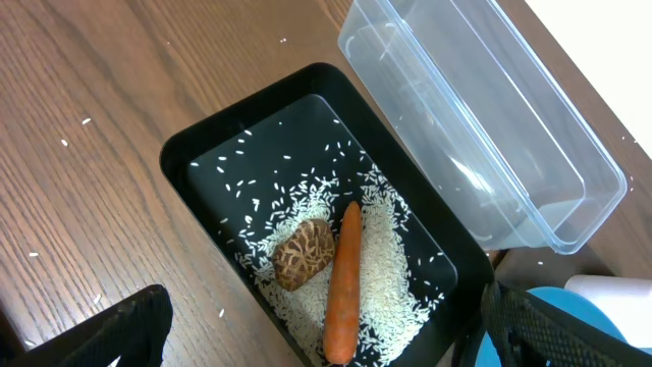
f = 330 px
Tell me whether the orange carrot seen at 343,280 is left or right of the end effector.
right

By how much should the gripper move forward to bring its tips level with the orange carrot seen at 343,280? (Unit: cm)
14.3 cm

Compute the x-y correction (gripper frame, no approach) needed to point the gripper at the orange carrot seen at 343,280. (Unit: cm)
right 1.4 cm and down 12.2 cm

